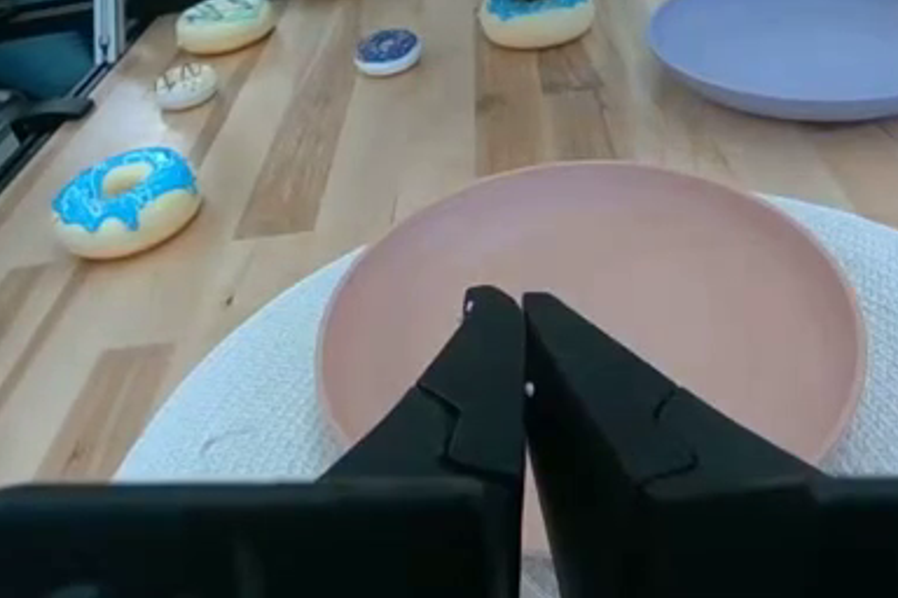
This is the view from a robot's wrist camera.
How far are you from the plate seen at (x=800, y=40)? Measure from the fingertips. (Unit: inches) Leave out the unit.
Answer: 17.4
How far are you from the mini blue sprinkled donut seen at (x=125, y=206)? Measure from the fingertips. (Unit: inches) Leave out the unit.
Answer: 13.5
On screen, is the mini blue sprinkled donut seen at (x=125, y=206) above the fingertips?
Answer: yes
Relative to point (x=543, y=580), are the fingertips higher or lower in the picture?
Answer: higher
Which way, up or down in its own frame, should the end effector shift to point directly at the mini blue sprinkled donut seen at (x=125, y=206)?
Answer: down
